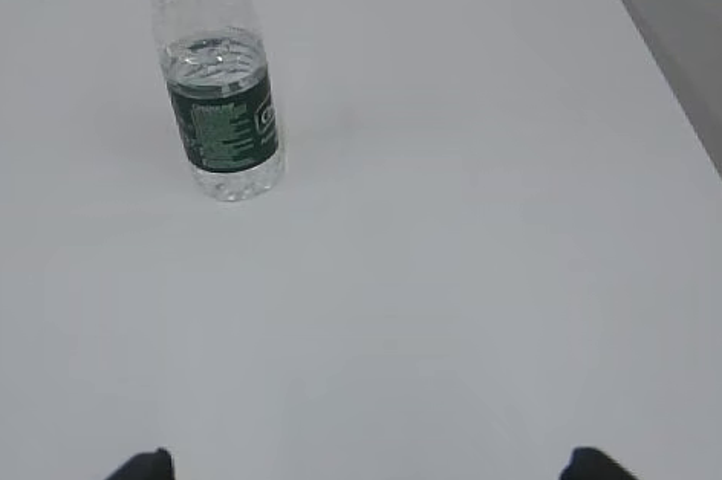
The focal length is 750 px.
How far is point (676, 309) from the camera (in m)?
0.414
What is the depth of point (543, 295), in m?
0.423
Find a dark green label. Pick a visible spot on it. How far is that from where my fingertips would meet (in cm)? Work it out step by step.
Where the fingertips would meet: at (358, 475), depth: about 12.1 cm
Dark green label: at (224, 126), depth: about 43.7 cm
Ahead = object depth - fingertip depth = 43.7 - 12.1 = 31.6 cm
Right of the fingertips: about -8.1 cm
Down from the fingertips: about -13.7 cm
Straight-line distance = sqrt(ahead^2 + right^2 + down^2) = sqrt(31.6^2 + (-8.1)^2 + (-13.7)^2) = 35.4 cm
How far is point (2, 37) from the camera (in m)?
0.586
